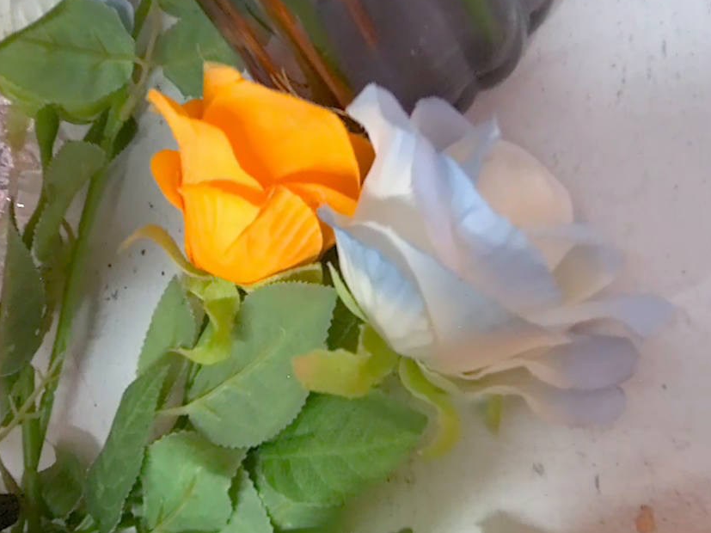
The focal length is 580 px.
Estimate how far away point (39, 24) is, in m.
0.204
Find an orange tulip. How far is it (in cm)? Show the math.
Position in the image: (262, 162)
Endpoints: (216, 64), (299, 265)
Apparent size = √((299 − 216)² + (265 − 64)²) = 217 px
Actual size ≈ 5.9 cm
Depth = focal length × actual size ÷ apparent size = 580 × 5.9 ÷ 217 = 15.8 cm
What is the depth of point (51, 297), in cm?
24.0
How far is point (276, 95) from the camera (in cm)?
15.6
